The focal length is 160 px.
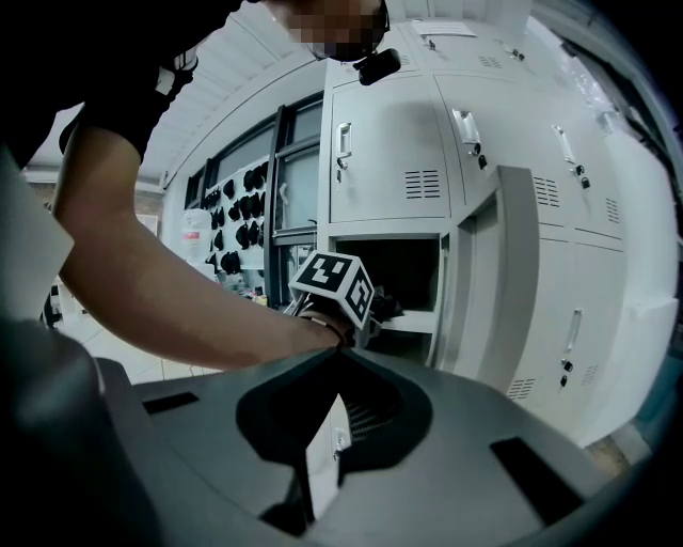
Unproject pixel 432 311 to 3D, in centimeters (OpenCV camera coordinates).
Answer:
(27.5, 12.5, 43.9)

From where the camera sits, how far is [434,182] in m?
0.270

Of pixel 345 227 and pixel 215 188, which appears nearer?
pixel 345 227

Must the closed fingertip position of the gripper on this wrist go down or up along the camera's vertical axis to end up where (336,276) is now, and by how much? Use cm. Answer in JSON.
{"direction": "up", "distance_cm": 4.7}

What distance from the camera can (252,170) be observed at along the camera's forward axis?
1489mm

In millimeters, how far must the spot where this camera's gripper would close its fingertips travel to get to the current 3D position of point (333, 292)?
60

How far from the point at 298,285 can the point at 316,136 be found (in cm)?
148.8

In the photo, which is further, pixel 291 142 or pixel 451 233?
pixel 291 142

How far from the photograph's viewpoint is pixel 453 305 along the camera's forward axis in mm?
159

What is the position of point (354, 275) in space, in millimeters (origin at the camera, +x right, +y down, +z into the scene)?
(15, 6, 178)

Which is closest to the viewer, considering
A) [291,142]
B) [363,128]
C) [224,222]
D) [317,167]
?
[363,128]

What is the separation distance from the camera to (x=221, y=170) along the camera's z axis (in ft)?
6.153

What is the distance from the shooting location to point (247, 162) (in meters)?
1.607

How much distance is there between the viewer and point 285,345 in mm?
143

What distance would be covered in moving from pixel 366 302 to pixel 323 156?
0.374 metres

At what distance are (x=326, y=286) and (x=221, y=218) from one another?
232.8 cm

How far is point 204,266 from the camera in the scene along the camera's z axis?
1.116m

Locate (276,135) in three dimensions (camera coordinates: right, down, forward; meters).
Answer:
(-0.643, -1.340, 1.249)

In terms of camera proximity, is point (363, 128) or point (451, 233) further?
point (363, 128)

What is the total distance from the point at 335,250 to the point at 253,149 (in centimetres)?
215.4

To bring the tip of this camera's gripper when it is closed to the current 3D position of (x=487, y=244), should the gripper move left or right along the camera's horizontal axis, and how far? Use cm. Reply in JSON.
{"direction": "right", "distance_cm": 13.8}

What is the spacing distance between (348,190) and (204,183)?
9.574 feet

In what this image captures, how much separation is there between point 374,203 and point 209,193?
2774mm

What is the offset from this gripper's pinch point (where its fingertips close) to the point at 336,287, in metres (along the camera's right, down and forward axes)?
(0.002, -0.035, 0.055)

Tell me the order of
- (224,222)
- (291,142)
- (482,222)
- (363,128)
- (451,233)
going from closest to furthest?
(482,222) < (451,233) < (363,128) < (291,142) < (224,222)

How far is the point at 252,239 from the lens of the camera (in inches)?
59.49

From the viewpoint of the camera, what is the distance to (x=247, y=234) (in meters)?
1.525
